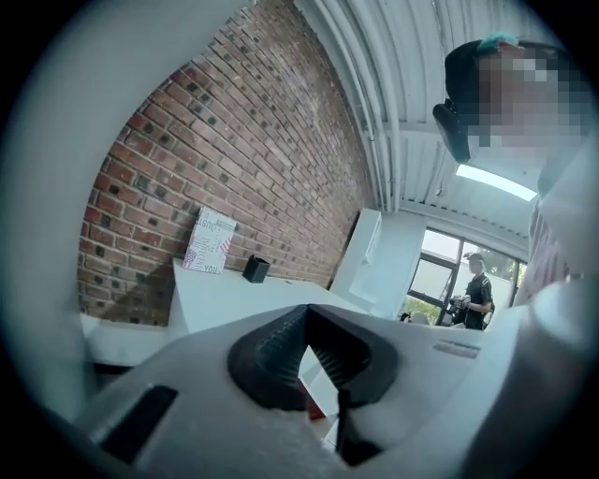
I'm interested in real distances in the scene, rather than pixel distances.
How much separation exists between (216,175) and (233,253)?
385 mm

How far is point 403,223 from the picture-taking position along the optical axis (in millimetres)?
2486

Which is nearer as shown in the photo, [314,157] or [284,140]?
[284,140]

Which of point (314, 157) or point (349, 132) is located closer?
point (314, 157)

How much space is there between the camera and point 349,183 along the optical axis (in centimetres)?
147.8

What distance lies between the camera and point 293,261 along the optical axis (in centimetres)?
111.3

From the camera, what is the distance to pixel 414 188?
83.70 inches

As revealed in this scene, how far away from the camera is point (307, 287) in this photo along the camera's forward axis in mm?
1116

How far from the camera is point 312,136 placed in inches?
33.48

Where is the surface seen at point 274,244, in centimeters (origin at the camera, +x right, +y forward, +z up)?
(-17.8, 90.3, -3.1)

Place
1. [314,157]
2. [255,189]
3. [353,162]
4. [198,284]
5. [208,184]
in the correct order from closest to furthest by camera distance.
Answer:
[198,284], [208,184], [255,189], [314,157], [353,162]

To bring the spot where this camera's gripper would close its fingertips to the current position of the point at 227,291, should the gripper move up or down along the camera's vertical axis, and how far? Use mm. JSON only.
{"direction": "down", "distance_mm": 143}

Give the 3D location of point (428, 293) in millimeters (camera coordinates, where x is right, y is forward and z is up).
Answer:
(2525, 2187, -1073)

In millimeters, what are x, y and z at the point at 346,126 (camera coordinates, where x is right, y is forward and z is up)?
(434, 1132, 1107)

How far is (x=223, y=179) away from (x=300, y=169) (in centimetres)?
51.2

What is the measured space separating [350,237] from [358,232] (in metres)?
0.200

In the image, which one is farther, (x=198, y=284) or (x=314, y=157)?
(x=314, y=157)

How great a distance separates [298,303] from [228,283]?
14.28 inches

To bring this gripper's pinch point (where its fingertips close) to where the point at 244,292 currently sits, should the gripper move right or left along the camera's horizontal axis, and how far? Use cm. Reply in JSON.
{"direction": "left", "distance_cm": 24.8}

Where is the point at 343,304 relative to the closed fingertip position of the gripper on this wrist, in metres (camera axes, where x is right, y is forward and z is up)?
(0.332, 0.961, -0.474)

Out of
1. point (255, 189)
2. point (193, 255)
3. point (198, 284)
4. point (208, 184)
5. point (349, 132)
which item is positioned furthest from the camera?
point (349, 132)

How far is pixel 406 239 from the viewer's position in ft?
7.801

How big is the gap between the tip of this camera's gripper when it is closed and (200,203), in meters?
0.619

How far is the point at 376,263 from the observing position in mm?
2516

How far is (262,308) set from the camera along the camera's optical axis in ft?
1.641

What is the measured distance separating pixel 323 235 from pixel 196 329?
1.223m

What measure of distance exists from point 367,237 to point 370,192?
92.6 centimetres
